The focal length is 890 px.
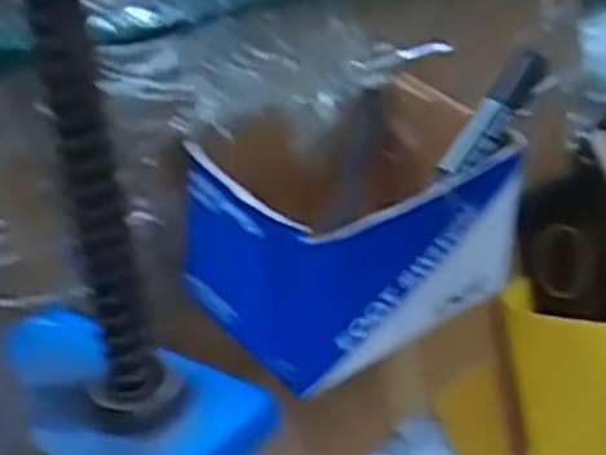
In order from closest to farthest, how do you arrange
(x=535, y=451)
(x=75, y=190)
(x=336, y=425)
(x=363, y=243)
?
1. (x=75, y=190)
2. (x=363, y=243)
3. (x=336, y=425)
4. (x=535, y=451)

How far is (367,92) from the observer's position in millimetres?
402

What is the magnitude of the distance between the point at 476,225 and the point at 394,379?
0.445ft

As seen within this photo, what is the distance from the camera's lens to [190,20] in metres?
0.343

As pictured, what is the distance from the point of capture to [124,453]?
0.956ft

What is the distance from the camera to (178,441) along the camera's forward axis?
29.9 centimetres

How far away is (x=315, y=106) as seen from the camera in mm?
389

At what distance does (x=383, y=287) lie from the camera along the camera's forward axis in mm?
333

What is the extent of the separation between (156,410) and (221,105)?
0.431 ft

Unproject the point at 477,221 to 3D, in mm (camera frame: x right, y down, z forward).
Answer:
(70, -2, 352)

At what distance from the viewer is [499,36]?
20.83 inches

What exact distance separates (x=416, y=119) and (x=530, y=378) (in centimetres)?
19.1

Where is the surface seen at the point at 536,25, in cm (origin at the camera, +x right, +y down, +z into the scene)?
(14.3, -12.3, 53.4)

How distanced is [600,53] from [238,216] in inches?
31.31

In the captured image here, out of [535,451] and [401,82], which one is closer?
[401,82]

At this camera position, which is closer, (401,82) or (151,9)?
(151,9)

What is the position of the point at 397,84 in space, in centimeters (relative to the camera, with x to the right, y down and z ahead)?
(4.3, -6.5, 40.3)

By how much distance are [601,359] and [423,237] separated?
19.8 cm

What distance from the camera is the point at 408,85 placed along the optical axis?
1.320 feet

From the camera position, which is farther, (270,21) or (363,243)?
(270,21)

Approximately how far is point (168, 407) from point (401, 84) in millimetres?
183

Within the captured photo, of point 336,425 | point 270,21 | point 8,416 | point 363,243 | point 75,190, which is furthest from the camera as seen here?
point 336,425

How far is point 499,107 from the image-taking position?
1.159 feet
